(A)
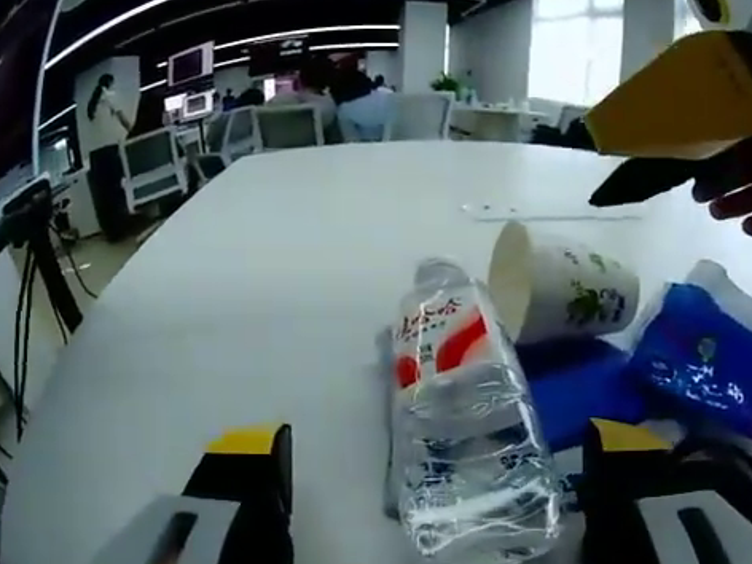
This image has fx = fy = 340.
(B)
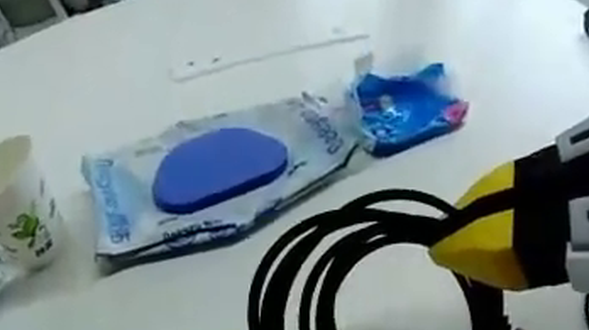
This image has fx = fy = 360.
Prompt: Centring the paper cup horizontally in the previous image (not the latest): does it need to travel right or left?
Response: left

